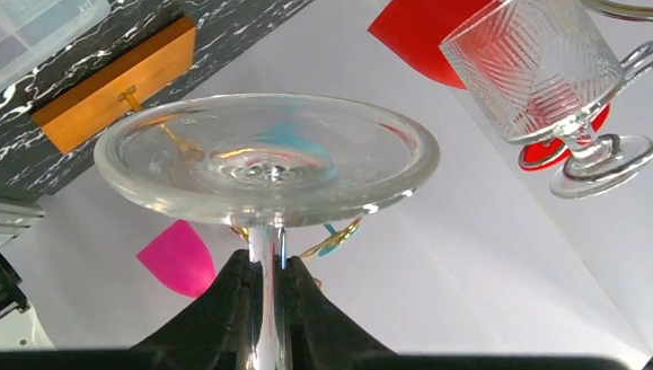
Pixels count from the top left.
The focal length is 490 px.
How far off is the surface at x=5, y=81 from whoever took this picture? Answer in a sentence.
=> The camera is separated from the surface at x=5, y=81 by 34.0 centimetres.
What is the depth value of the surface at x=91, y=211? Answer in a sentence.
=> The surface at x=91, y=211 appears at a camera distance of 82.4 centimetres.
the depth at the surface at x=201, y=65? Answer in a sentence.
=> The scene depth at the surface at x=201, y=65 is 77.0 centimetres.
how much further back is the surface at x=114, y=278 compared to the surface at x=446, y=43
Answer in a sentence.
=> With the surface at x=446, y=43 set to zero depth, the surface at x=114, y=278 sits at 54.5 centimetres.
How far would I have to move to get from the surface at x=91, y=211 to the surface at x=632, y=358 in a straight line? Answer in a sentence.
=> The actual distance between the surface at x=91, y=211 and the surface at x=632, y=358 is close to 106.9 centimetres.
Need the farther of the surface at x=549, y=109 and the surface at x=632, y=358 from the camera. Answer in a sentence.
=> Of the pair the surface at x=549, y=109 and the surface at x=632, y=358, the one farther out is the surface at x=632, y=358.
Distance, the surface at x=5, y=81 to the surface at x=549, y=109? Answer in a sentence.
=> The surface at x=549, y=109 lies at a distance from the surface at x=5, y=81 of about 36.3 centimetres.
